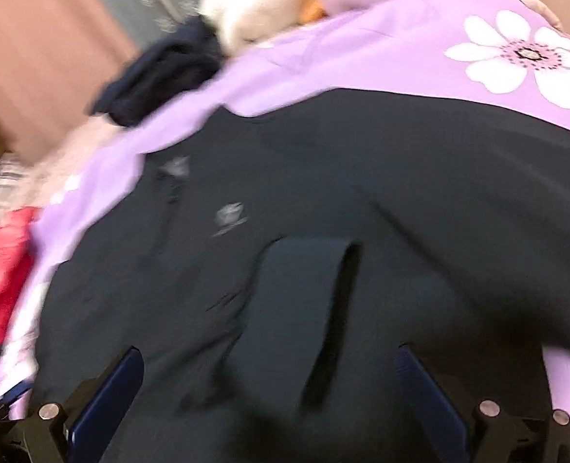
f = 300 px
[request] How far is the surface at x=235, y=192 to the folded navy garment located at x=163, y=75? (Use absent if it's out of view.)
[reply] 33.7 cm
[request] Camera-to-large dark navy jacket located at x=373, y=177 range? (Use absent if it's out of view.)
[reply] 18.5 cm
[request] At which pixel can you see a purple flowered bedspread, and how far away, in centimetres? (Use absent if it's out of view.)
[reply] x=397, y=31, 36.4 cm
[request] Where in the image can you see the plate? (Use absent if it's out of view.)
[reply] absent
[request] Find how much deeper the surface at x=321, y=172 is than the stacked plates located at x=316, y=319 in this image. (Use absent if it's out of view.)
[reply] absent
